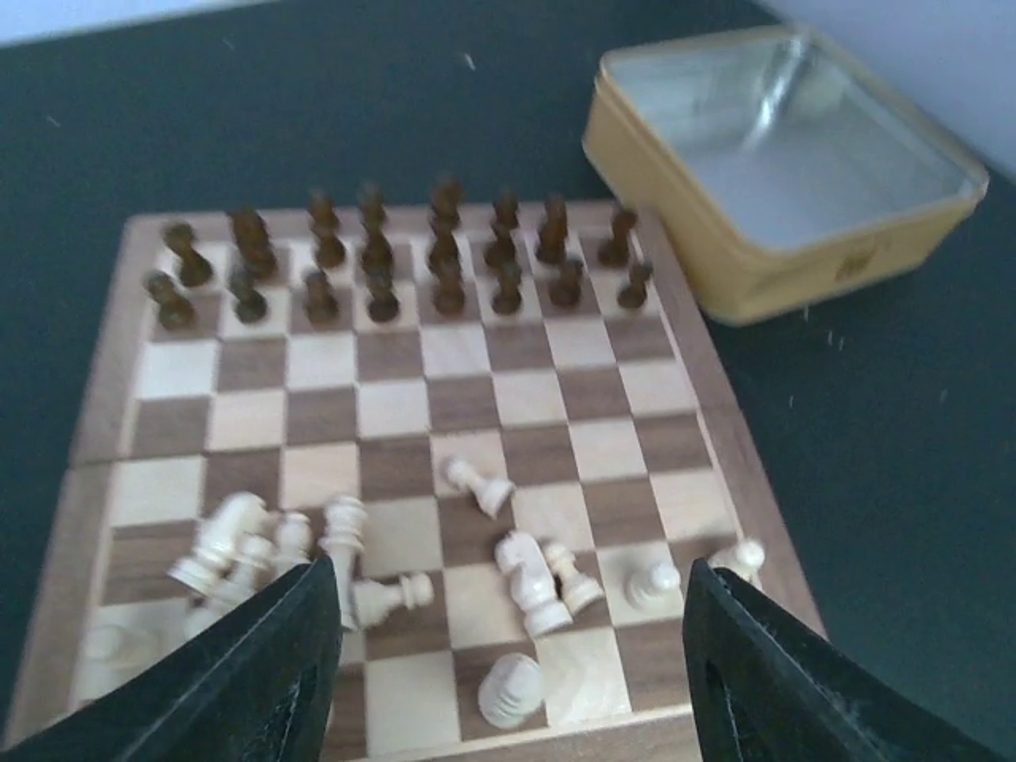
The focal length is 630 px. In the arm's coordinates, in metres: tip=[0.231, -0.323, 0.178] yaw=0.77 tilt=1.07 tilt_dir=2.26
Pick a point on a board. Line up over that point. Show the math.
Board: pixel (597, 404)
Where the gripper would land: (457, 722)
Offset right in the picture: about 0.057 m
Offset up in the picture: about 0.130 m
Picture right, in the arm's axes = (cos(yaw), sin(yaw)) = (cos(0.77), sin(0.77)) = (0.718, 0.696)
Picture up, in the arm's axes = (-sin(yaw), cos(yaw)) = (-0.696, 0.718)
Move = offset right * picture right + offset up * picture up = 0.057 * (0.718, 0.696) + 0.130 * (-0.696, 0.718) = (-0.050, 0.133) m
Goal = tip + move = (0.231, -0.323) + (-0.050, 0.133) = (0.181, -0.190) m
Length of the move = sqrt((-0.050)^2 + 0.133^2) = 0.142 m
Lined up already (within 0.02 m)? 0.142 >= 0.02, so no
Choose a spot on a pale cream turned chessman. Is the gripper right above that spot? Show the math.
Pale cream turned chessman: pixel (492, 492)
Where the gripper would land: (457, 722)
Offset right in the picture: about 0.009 m
Offset up in the picture: about 0.078 m
Picture right, in the arm's axes = (cos(yaw), sin(yaw)) = (cos(0.77), sin(0.77)) = (0.718, 0.696)
Picture up, in the arm's axes = (-sin(yaw), cos(yaw)) = (-0.696, 0.718)
Move = offset right * picture right + offset up * picture up = 0.009 * (0.718, 0.696) + 0.078 * (-0.696, 0.718) = (-0.048, 0.062) m
Goal = tip + move = (0.231, -0.323) + (-0.048, 0.062) = (0.183, -0.261) m
Length of the move = sqrt((-0.048)^2 + 0.062^2) = 0.078 m
Lined up (within 0.02 m)? 0.078 >= 0.02, so no
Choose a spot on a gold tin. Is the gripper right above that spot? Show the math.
Gold tin: pixel (802, 186)
Where the gripper would land: (457, 722)
Offset right in the picture: about 0.223 m
Offset up in the picture: about 0.336 m
Picture right, in the arm's axes = (cos(yaw), sin(yaw)) = (cos(0.77), sin(0.77)) = (0.718, 0.696)
Picture up, in the arm's axes = (-sin(yaw), cos(yaw)) = (-0.696, 0.718)
Move = offset right * picture right + offset up * picture up = 0.223 * (0.718, 0.696) + 0.336 * (-0.696, 0.718) = (-0.074, 0.396) m
Goal = tip + move = (0.231, -0.323) + (-0.074, 0.396) = (0.157, 0.073) m
Length of the move = sqrt((-0.074)^2 + 0.396^2) = 0.403 m
Lined up (within 0.02 m)? 0.403 >= 0.02, so no
